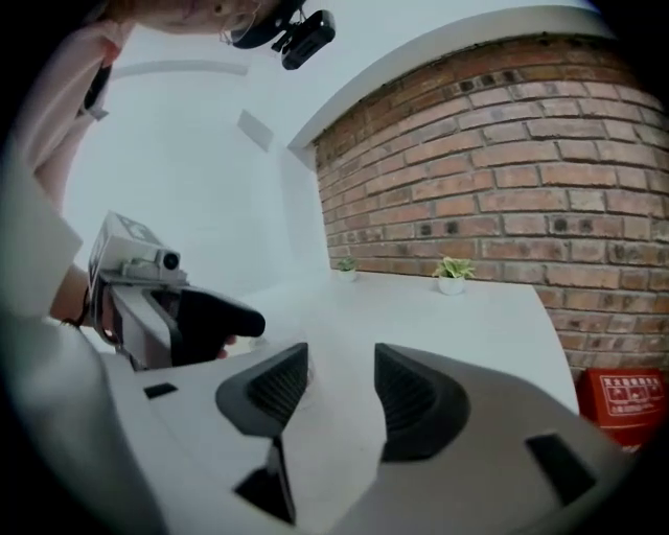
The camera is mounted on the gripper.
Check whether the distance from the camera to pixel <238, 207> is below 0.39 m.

No

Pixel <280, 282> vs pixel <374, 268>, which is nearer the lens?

Pixel <374, 268>

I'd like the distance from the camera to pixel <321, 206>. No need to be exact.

0.80 m

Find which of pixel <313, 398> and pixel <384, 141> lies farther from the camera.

Pixel <384, 141>

